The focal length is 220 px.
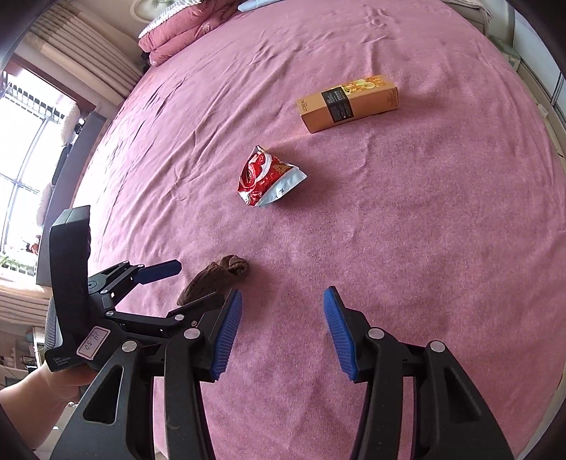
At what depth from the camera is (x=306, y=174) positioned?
0.243 meters

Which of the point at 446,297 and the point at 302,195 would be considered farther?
the point at 302,195

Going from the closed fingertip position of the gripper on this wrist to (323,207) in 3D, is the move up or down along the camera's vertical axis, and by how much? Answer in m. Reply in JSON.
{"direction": "up", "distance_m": 0.069}

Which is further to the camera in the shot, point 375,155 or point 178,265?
point 178,265

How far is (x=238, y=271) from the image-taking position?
231mm

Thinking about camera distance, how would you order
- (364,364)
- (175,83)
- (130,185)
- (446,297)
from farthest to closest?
(175,83) > (130,185) > (446,297) > (364,364)

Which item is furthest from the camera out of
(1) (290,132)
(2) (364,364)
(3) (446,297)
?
(1) (290,132)

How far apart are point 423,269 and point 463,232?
5.8 cm

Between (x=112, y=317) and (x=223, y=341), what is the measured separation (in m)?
0.109

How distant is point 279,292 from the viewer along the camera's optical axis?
0.719 feet

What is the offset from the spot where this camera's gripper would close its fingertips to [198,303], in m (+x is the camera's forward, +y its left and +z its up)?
(0.031, 0.068, -0.016)

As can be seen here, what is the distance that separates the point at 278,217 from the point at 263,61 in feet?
1.280

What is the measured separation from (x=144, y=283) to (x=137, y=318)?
8.8 cm

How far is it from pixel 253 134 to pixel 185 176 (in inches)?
5.58

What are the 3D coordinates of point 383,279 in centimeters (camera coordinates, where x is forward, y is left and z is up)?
(18.0, -9.3, -3.8)

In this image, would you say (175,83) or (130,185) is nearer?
(130,185)

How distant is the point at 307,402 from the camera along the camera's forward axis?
17.0 cm

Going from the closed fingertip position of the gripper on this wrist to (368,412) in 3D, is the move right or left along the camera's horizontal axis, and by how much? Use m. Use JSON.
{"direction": "right", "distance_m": 0.024}

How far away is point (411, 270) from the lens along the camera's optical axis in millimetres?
170

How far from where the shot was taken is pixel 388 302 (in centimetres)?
17.2

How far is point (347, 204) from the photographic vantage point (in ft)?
0.702

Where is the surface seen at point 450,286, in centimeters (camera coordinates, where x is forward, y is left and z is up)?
(15.0, -15.5, -4.4)

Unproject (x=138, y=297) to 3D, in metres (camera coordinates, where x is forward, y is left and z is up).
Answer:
(0.321, 0.259, -0.106)

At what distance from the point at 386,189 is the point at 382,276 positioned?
87mm

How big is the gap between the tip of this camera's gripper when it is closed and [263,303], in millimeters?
101

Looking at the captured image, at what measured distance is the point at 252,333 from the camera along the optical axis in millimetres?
219

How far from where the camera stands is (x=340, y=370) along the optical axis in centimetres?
16.9
